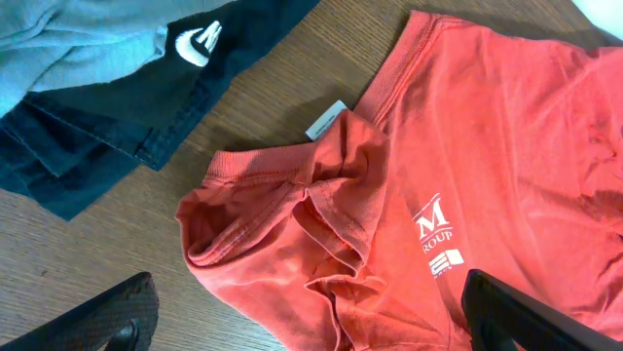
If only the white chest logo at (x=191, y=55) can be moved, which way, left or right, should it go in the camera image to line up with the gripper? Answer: right
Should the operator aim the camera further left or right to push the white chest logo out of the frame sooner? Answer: right
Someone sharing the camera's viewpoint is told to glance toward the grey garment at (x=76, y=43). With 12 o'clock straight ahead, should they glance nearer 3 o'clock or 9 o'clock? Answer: 9 o'clock
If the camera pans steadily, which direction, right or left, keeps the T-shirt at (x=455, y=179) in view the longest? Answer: right
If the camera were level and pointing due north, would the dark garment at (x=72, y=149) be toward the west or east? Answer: west
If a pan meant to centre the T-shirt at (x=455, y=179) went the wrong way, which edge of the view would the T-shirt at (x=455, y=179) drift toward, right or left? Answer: right
